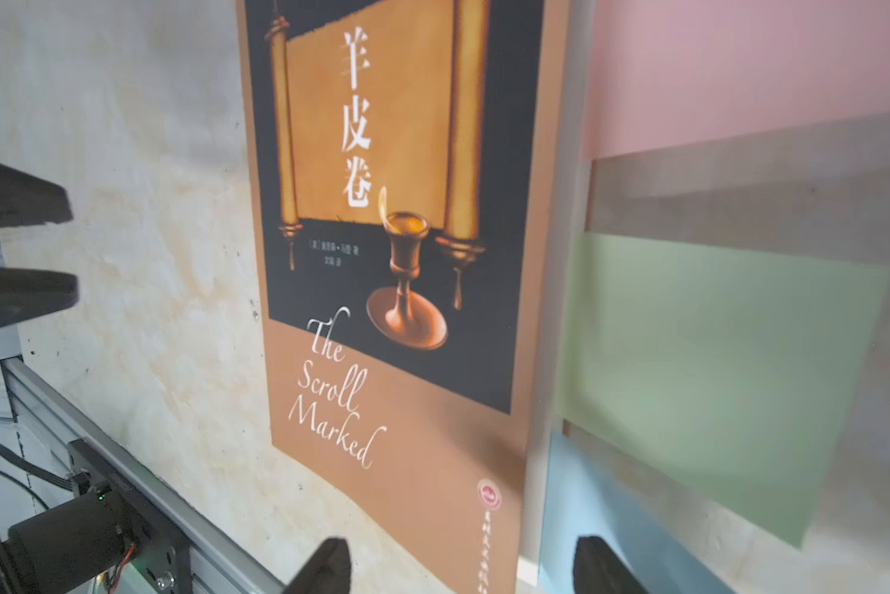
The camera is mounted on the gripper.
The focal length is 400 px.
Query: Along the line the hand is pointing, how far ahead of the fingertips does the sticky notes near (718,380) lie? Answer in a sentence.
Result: Moving straight along its axis, the tool tip reaches the level of the sticky notes near (718,380) after 2.4 cm.
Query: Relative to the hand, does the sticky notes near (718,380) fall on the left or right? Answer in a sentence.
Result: To grasp the sticky notes near (718,380), the jaws have to slide right.
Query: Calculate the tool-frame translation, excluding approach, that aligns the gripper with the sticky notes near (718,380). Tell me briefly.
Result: Go 6.7 cm right and 2.4 cm up.
